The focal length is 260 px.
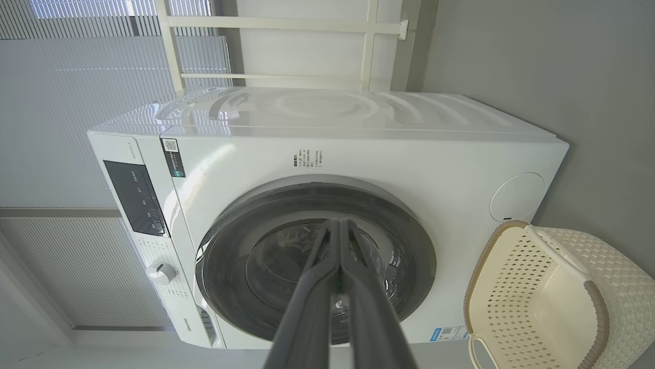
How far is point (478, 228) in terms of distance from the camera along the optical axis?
492mm

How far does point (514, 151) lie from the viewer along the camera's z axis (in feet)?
1.360

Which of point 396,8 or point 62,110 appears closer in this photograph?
point 396,8

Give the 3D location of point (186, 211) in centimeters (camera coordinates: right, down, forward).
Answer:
(-24.1, 4.8, 45.6)

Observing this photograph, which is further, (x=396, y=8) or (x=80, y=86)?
(x=80, y=86)

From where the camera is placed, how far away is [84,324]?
2.086 meters

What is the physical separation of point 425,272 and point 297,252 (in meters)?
0.249

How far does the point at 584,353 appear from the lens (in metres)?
0.405

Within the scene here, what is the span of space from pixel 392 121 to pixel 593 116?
0.315m

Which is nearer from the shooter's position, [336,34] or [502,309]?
[502,309]

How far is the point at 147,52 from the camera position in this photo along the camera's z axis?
3.699 feet

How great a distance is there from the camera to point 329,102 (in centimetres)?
59.0

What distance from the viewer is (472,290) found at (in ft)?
1.634

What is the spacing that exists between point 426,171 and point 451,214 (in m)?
0.109

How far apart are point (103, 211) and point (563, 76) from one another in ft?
6.790

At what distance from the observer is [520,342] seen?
1.536 ft

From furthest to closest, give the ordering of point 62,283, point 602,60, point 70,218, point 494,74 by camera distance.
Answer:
point 62,283
point 70,218
point 494,74
point 602,60

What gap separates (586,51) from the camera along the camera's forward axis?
402mm

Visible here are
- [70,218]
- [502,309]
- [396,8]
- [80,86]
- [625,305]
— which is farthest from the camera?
[70,218]

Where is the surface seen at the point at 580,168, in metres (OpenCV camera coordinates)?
(0.423, -0.026, 0.417)

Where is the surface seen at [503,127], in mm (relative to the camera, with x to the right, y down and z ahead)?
(326, -105, 473)

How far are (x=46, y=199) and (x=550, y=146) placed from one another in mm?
2277

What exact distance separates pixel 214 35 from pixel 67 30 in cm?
63.6
